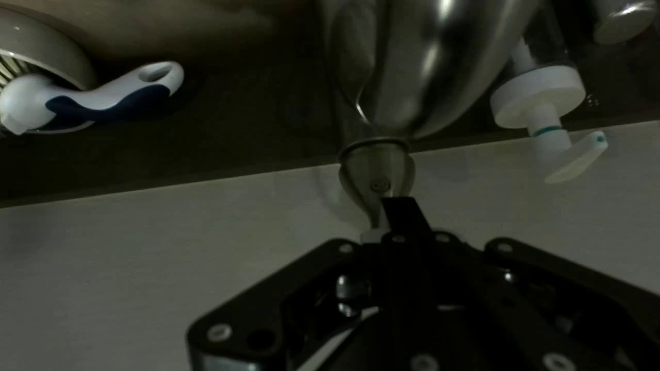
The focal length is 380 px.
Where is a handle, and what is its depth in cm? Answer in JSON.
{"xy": [134, 91], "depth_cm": 30.6}
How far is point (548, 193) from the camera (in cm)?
34.0
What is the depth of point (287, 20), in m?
0.314
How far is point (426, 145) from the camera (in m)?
0.345
